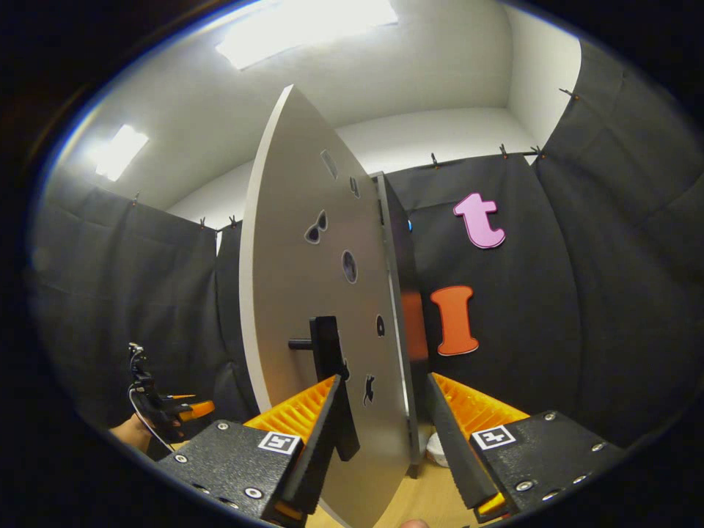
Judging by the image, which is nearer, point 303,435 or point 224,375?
point 303,435

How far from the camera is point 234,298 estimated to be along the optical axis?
3.226 ft

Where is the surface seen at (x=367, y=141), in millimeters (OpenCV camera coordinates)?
(102, -1250, 1847)

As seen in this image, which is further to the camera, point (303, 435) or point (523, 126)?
point (523, 126)

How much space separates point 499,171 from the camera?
0.790 metres

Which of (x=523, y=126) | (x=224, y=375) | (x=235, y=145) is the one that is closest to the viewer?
(x=224, y=375)

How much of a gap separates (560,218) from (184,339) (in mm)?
1652

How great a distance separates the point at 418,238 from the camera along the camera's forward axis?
87.5 centimetres

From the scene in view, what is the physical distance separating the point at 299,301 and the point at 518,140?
2.239 m

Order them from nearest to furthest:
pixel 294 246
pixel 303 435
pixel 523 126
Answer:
1. pixel 303 435
2. pixel 294 246
3. pixel 523 126

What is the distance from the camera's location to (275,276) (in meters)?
0.151

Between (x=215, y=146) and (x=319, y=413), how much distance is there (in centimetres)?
270.1

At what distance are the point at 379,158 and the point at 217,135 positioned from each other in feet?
5.395

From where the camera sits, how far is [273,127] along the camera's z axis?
0.180 meters

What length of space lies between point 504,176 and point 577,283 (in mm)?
576

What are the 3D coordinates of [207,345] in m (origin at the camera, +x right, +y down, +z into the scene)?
(-0.663, 0.398, 0.854)

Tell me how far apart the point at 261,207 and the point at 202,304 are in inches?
41.58

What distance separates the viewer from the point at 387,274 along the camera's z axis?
45.7 centimetres

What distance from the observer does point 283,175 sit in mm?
184

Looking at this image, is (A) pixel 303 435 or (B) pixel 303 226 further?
(B) pixel 303 226

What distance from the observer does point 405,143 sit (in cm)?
170.9

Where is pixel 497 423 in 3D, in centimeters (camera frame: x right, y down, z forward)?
(6.2, 8.1, 6.6)

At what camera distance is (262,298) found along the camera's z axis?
5.31 inches
